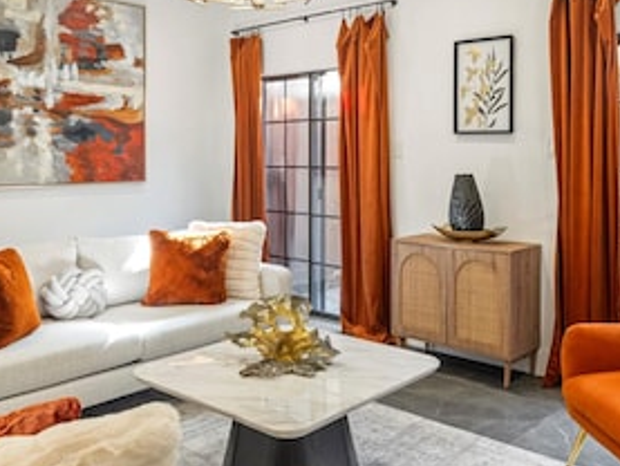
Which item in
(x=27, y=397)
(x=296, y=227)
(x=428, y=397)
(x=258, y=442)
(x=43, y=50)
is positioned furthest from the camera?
(x=296, y=227)

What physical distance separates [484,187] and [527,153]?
36cm

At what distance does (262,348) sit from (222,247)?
1397 millimetres

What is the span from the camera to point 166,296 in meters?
4.05

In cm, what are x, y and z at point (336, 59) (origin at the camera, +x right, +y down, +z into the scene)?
(21, -134, 496)

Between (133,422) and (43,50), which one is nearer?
(133,422)

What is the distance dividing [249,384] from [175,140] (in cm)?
330

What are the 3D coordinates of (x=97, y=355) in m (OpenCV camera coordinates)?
(-1.03, 0.58, 3.42)

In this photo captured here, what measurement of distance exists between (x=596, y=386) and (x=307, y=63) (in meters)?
3.45

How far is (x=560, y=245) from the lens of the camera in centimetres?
381

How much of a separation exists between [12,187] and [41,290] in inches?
45.2

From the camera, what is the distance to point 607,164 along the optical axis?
140 inches

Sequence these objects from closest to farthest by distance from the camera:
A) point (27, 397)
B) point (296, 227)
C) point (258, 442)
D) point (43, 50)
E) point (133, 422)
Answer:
point (133, 422) → point (258, 442) → point (27, 397) → point (43, 50) → point (296, 227)

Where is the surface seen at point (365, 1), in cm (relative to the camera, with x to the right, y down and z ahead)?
(42, -172, 474)

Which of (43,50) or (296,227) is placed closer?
(43,50)

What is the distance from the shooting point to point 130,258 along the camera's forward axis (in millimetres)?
4247

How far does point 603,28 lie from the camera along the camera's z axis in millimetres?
3467

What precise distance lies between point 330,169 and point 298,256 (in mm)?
823

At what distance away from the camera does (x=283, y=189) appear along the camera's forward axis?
5.63 metres

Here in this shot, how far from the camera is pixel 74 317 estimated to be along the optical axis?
3753 mm

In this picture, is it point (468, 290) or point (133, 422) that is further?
point (468, 290)

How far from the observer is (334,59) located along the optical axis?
16.5ft

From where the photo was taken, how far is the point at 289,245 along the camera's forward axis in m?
5.67
